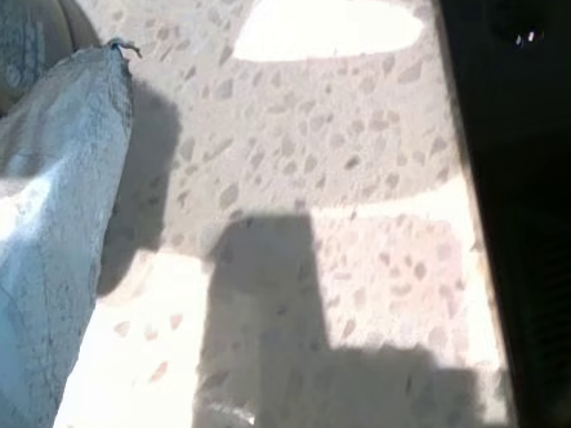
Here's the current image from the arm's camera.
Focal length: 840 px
Depth check: which is nearer the camera, the surface at [70, 266] or the surface at [530, 320]?
The surface at [70, 266]
Can you estimate how far the surface at [322, 359] is from the surface at [70, 266]? A rough figure will do.
6 cm
What distance separates the surface at [322, 359] from the camera? A rough figure will do.
15 cm
